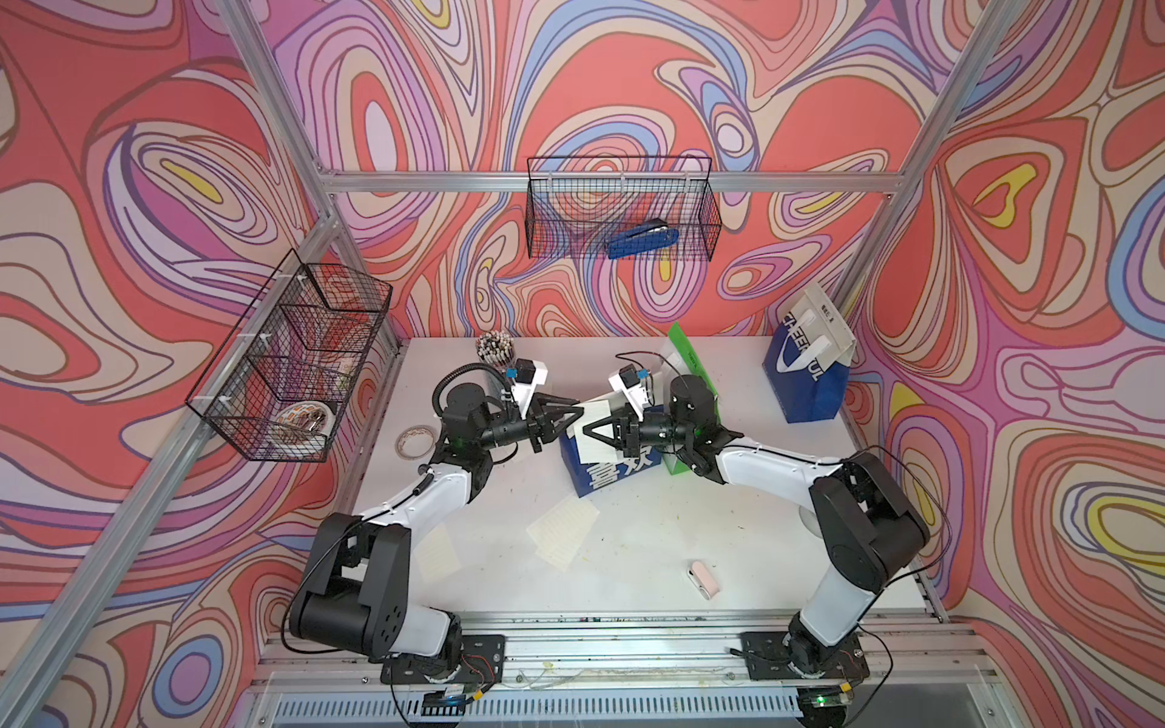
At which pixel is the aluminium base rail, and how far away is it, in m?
(627, 668), 0.743 m
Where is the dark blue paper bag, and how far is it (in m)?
(801, 384), 0.958 m
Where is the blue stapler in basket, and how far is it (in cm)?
(655, 233), 90.5 cm
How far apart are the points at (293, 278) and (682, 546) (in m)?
0.882
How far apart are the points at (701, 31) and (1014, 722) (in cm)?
123.4
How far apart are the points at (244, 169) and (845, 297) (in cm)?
128.3
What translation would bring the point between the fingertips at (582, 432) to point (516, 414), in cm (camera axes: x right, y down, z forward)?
-10.9, -3.7, -6.4
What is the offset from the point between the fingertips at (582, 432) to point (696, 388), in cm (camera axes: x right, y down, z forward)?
18.0, -7.9, -9.6
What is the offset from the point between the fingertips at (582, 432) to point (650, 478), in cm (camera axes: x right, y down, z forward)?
14.1, 11.5, 14.7
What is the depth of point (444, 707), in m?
0.729
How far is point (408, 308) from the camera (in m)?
1.177
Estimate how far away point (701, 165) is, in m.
0.918
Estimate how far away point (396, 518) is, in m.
0.487
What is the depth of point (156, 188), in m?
0.577
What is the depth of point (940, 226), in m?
0.839
